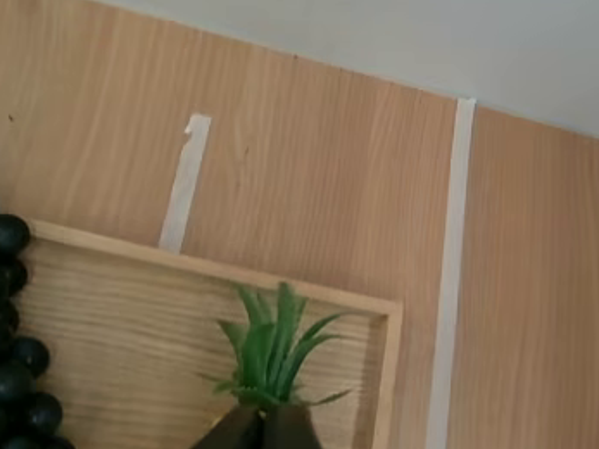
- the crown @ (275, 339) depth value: 30.8cm.
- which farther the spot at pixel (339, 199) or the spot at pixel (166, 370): The spot at pixel (339, 199).
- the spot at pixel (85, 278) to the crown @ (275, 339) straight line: 11.2cm.
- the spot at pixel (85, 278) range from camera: 35.3cm.
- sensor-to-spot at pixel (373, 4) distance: 37.4cm.
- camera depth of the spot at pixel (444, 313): 39.2cm.
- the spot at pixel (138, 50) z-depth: 41.2cm.
